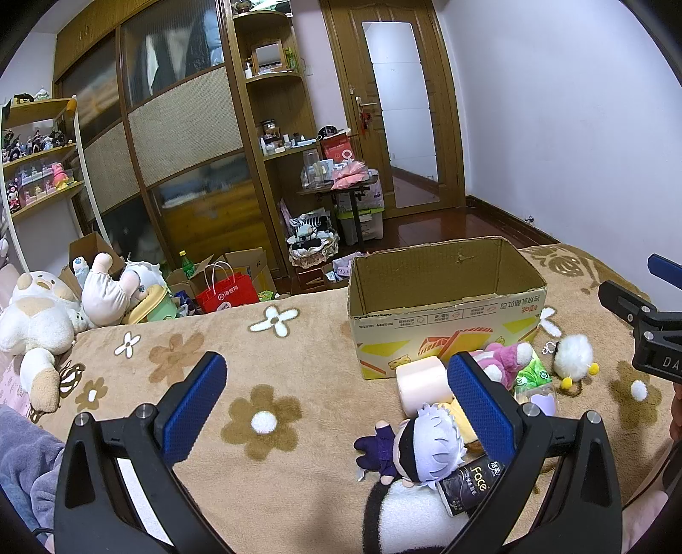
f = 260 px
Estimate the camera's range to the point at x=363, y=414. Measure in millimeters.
Close to 282 mm.
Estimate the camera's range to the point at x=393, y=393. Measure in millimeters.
Close to 297 mm.
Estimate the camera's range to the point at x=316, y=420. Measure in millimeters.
Close to 284 mm.
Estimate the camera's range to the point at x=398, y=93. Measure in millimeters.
Close to 1597 mm.
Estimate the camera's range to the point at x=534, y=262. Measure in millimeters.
Close to 439 mm.
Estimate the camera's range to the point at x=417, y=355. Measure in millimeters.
Close to 293 mm.
